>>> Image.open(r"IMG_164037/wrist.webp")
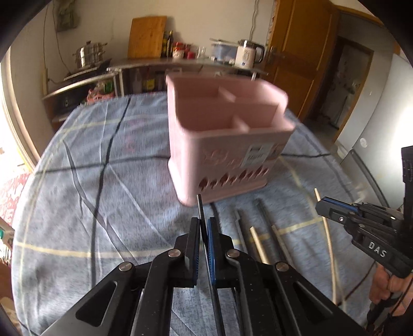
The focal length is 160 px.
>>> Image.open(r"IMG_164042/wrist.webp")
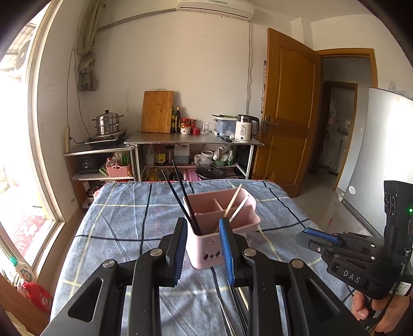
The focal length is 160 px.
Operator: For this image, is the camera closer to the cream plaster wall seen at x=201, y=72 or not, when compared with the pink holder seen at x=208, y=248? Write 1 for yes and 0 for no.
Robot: 0
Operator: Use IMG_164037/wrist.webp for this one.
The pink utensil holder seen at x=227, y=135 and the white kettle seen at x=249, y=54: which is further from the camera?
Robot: Looks like the white kettle.
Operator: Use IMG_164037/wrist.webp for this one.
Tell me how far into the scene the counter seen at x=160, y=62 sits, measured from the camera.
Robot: Maybe 862 mm.
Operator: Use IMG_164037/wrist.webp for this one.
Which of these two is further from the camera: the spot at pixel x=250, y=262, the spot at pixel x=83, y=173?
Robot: I think the spot at pixel x=83, y=173.
